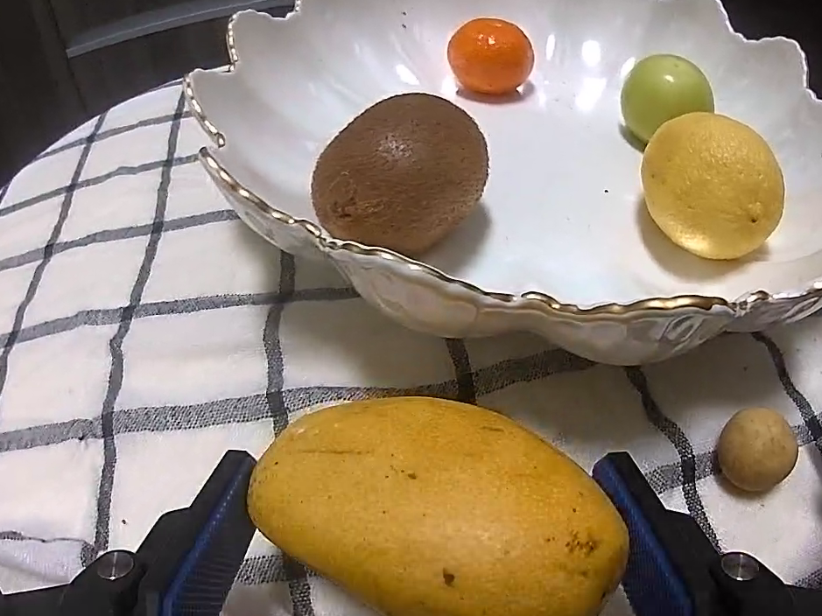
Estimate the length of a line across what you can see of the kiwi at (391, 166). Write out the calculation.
Real size ≈ 4.9 cm
Opposite edges: (348, 124), (454, 229)
Apparent size = √((454 − 348)² + (229 − 124)²) = 149 px
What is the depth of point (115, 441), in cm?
15.5
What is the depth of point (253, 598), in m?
0.124
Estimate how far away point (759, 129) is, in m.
0.224
